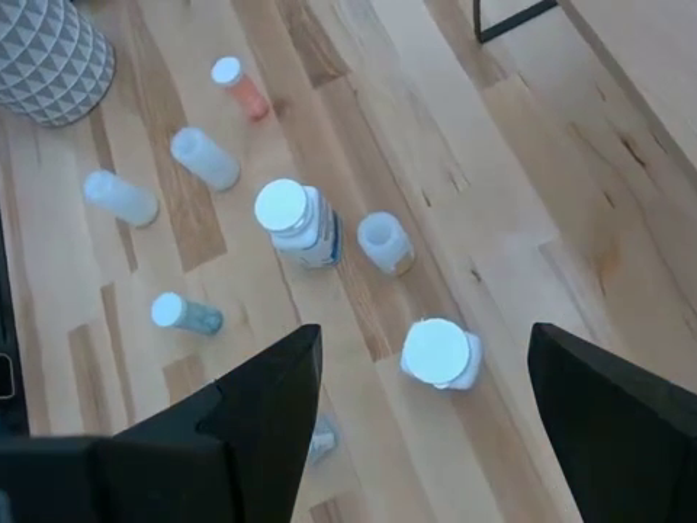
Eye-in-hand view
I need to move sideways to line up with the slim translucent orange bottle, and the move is 0.15 metres to the left.
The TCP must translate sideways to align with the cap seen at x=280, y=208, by 0.09 metres to the left.
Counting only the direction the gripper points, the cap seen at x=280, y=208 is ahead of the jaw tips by 0.23 metres.
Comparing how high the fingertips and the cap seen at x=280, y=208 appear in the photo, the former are lower.
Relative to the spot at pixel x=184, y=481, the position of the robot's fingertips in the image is higher.
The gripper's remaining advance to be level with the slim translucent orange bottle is 0.34 metres.
